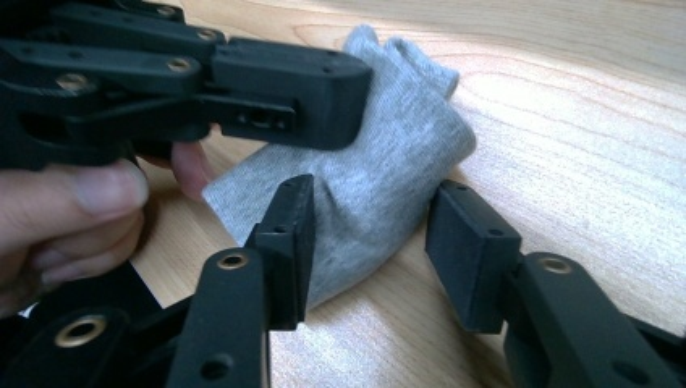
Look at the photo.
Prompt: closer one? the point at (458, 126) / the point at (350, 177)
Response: the point at (458, 126)

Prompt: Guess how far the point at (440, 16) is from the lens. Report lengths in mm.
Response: approx. 146 mm

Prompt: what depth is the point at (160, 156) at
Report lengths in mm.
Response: approx. 132 mm

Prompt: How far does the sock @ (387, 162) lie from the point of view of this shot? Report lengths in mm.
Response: approx. 90 mm

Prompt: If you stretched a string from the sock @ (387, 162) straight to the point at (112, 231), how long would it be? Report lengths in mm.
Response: approx. 108 mm

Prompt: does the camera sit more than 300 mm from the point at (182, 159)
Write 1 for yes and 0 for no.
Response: 0

